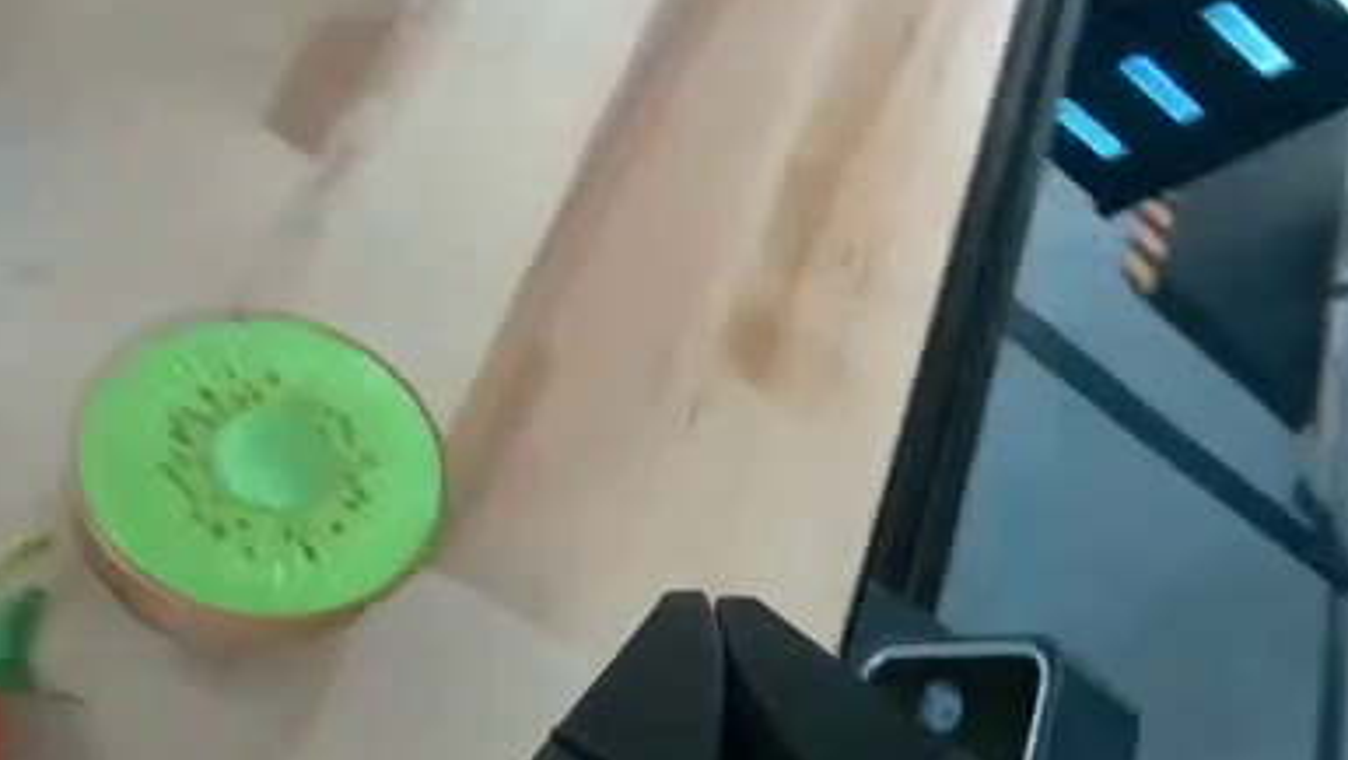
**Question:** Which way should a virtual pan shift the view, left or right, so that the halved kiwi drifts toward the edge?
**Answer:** right

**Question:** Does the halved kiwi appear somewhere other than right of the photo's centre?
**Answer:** yes

